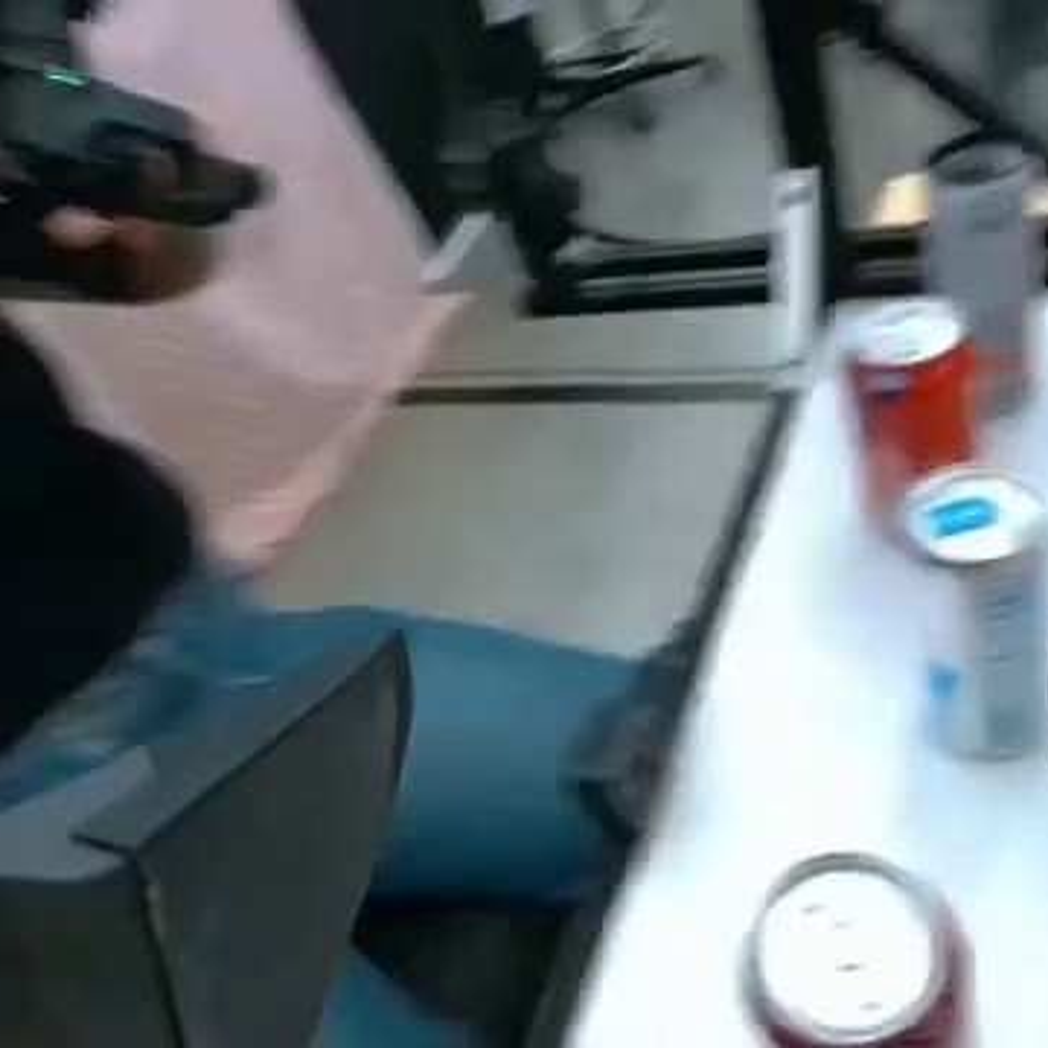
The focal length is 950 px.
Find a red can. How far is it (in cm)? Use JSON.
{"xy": [860, 965], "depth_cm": 26.7}
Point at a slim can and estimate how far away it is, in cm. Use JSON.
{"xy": [976, 522], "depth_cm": 34.7}
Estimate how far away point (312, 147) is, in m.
2.00
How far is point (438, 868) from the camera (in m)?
0.49
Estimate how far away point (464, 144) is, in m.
0.69
